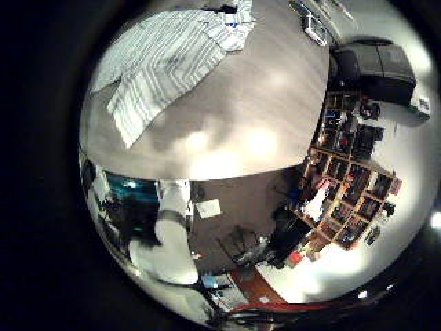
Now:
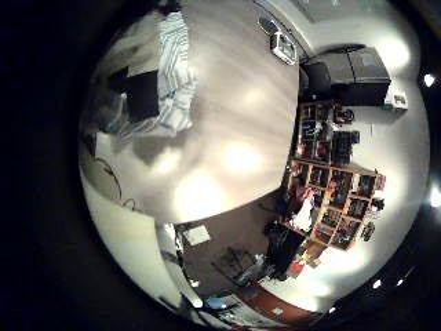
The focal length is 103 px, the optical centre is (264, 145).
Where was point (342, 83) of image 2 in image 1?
[371, 75]
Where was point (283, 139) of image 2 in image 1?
[311, 116]
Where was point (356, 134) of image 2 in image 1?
[380, 130]
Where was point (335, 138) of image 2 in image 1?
[359, 131]
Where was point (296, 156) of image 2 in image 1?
[317, 145]
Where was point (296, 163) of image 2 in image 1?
[316, 152]
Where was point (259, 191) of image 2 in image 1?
[283, 162]
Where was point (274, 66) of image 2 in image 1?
[306, 45]
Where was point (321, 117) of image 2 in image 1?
[347, 108]
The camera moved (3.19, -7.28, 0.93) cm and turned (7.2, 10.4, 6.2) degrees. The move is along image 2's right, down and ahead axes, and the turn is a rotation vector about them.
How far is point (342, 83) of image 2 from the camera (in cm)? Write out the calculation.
In image 1: (371, 75)
Lens distortion: too large to triangulate
Depth by eye: about 114.2 cm
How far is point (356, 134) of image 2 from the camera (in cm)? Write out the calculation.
In image 1: (380, 130)
Lens distortion: too large to triangulate
Depth by eye: about 128.6 cm
